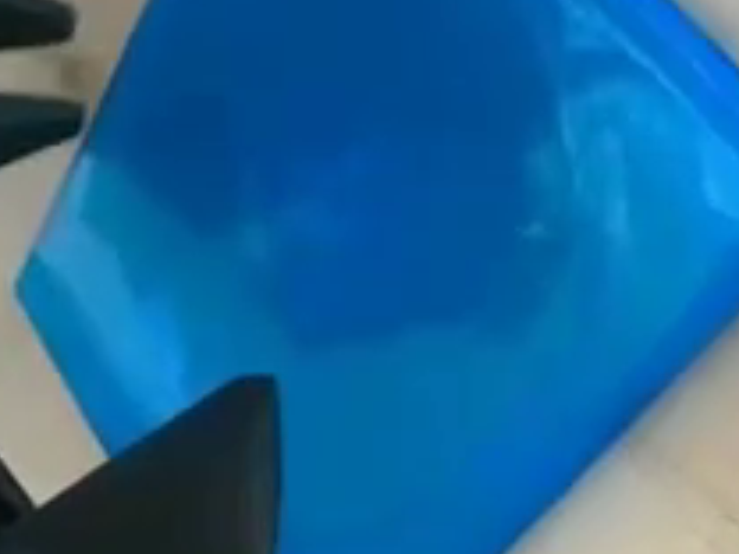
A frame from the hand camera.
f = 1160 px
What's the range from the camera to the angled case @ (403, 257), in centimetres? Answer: Its depth is about 21.3 cm.
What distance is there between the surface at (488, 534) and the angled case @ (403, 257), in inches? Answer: Roughly 2.1 in.
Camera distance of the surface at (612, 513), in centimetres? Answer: About 19.3 cm.
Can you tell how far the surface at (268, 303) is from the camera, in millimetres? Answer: It's 240 mm away.
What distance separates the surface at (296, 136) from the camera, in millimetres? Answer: Looks like 229 mm.
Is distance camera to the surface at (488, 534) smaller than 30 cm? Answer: yep
